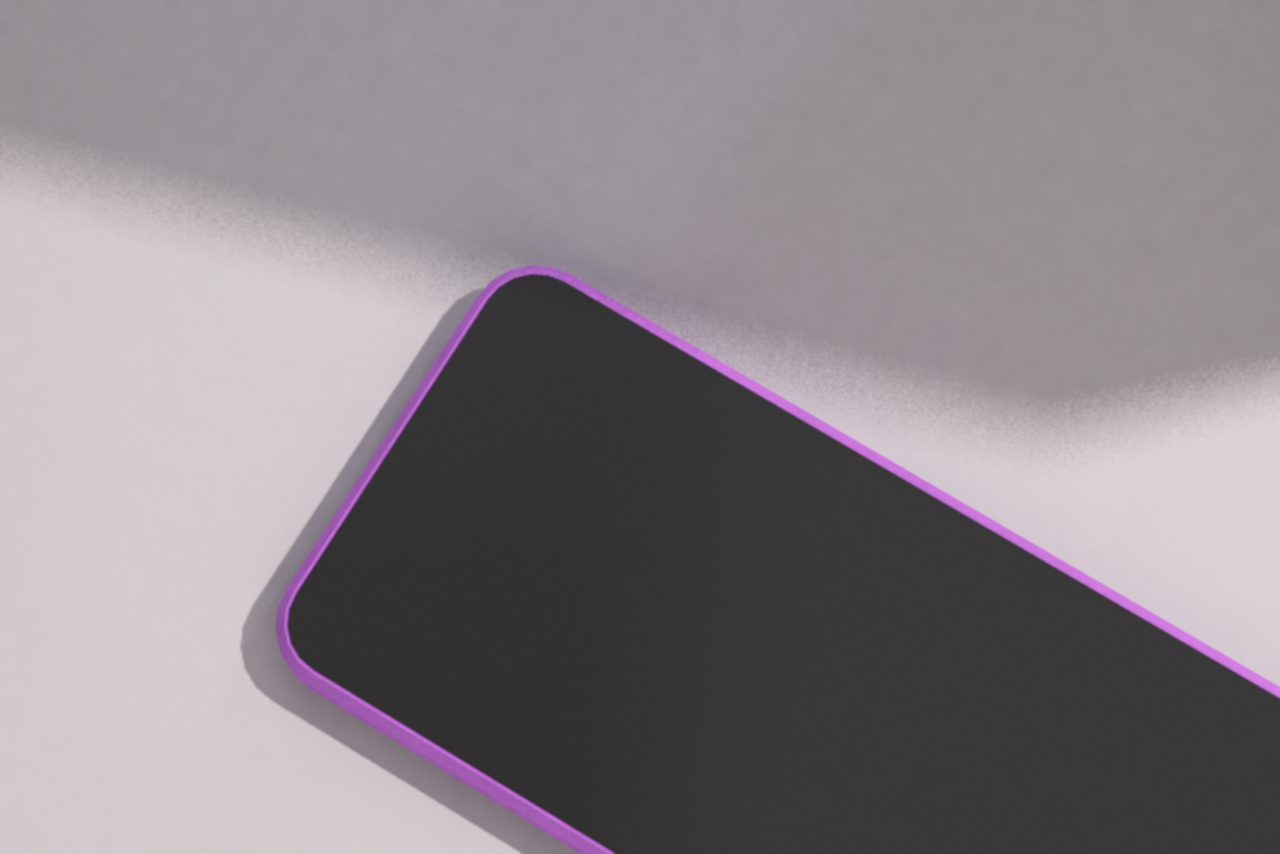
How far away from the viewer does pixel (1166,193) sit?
roughly 50.4 cm
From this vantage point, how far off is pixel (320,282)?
roughly 49.8 cm
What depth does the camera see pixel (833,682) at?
roughly 47.3 cm
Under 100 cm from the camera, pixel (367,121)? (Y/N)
Y
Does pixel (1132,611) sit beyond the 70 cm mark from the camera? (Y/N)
N
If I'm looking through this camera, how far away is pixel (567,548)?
roughly 47.8 cm
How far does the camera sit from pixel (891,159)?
roughly 50.5 cm
